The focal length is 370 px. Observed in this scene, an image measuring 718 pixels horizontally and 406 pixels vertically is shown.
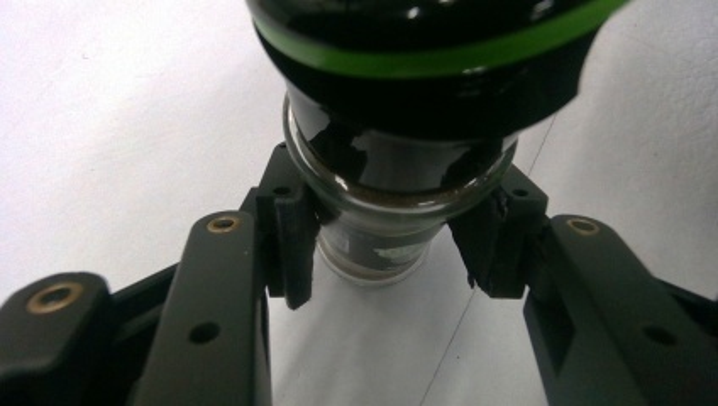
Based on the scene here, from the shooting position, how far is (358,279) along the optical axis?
12.5cm

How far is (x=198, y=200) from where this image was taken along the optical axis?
0.465 feet

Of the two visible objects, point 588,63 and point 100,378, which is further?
point 588,63

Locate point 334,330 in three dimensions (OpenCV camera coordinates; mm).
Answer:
(-9, 44, 126)

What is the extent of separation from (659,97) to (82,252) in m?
0.250

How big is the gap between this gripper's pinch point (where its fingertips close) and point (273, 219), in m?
0.045

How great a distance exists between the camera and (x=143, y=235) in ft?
0.446

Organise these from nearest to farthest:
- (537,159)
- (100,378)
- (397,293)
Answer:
(100,378)
(397,293)
(537,159)

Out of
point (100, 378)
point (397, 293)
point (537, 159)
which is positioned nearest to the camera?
point (100, 378)

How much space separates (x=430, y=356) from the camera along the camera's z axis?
0.124 m

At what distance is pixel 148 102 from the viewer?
15.7cm

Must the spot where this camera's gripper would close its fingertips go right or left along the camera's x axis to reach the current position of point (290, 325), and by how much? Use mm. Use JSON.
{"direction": "left", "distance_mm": 28}

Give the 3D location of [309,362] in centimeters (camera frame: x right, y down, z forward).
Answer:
(-1.7, 5.3, 12.2)

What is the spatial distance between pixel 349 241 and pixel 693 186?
15.8cm

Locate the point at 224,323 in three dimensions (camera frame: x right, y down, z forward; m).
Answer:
(-0.015, 0.014, 0.042)

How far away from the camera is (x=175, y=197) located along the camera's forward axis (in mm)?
142

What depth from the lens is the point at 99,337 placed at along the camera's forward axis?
46 millimetres

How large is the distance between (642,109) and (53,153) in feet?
0.828

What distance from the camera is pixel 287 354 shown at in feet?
0.403

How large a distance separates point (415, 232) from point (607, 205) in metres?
0.119

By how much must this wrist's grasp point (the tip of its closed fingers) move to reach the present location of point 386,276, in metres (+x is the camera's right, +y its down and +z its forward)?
(0.004, 0.027, 0.005)

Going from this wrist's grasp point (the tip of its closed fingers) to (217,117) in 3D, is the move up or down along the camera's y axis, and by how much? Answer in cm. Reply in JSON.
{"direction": "up", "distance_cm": 3.2}

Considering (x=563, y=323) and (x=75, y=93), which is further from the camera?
(x=75, y=93)

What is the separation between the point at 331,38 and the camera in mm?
33

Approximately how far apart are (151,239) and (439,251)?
10.7 centimetres

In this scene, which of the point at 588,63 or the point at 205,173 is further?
the point at 588,63

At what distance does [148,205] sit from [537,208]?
135 mm
